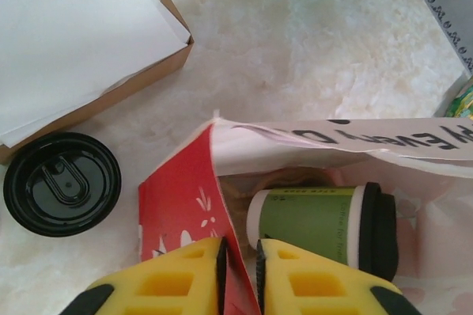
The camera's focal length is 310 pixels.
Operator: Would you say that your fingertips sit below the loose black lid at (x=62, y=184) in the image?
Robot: Yes.
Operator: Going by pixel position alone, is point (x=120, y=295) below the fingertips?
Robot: Yes.
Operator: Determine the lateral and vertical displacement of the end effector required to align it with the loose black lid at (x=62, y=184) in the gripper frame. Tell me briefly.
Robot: The gripper should go 15.9 centimeters left and 8.4 centimeters down.
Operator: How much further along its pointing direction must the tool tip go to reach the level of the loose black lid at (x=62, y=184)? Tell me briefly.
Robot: That'd be 15.9 centimeters.
